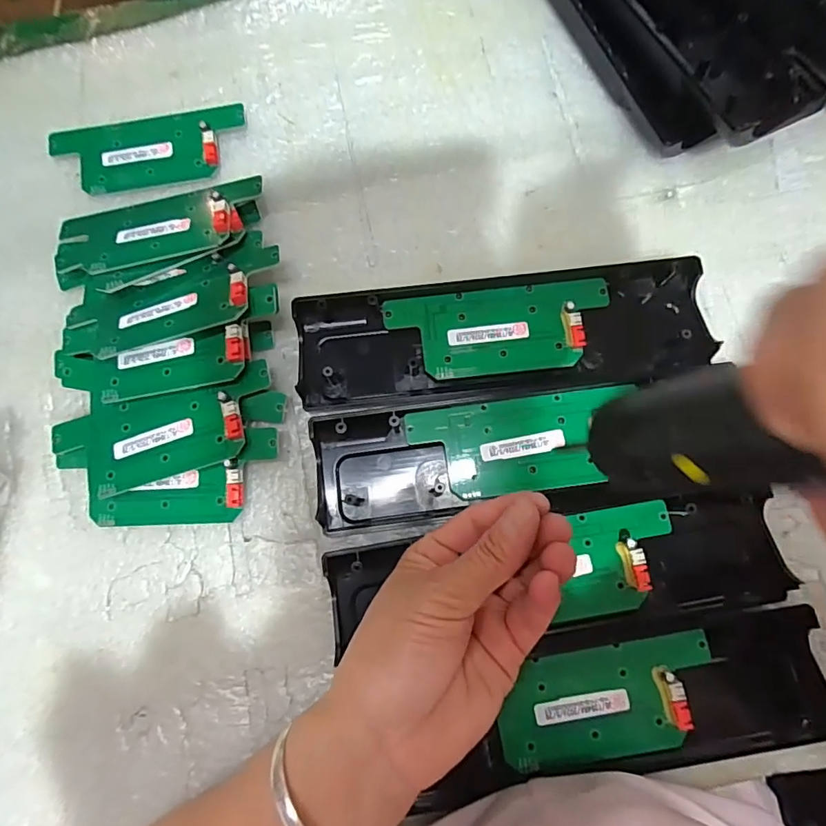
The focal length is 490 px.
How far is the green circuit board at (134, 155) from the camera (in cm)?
34.0
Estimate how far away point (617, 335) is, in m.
0.288
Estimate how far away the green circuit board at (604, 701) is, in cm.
25.5
